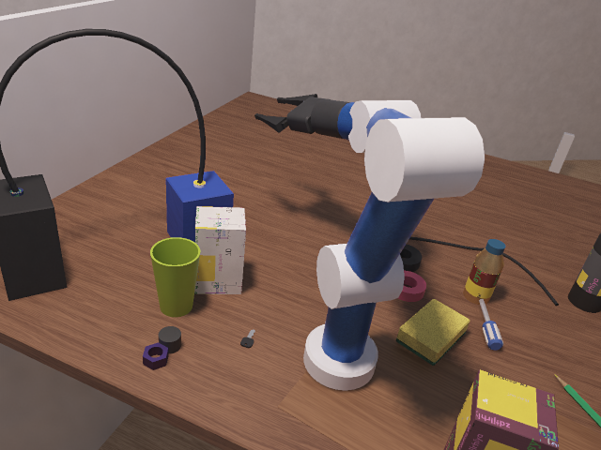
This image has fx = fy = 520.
1. I need the depth offset of the screwdriver at 490,330 relative to pixel 147,367, please. In meters, please.
0.115m behind.
2. Is it the case that pixel 155,188 lies farther from the camera than the cap at 170,338?
Yes.
3. For pixel 347,142 and the cup at 176,277, how much farther from the camera is the first? In meters, please.
Roughly 0.709m.
4. Which is the more faraway one, pixel 12,248 or pixel 332,289?
Pixel 12,248 is farther.
5. Camera distance of pixel 404,332? In meters, please.
Close to 0.814m.
6. How far does the cap at 170,338 sit from pixel 147,367? In meters, please.
Roughly 0.049m.
7. I'd like to know the distance between the cup at 176,277 and pixel 332,289. In meters, please.
That's roughly 0.247m.
8. Please verify whether the lens is less than 1.9m from pixel 111,176.
Yes.
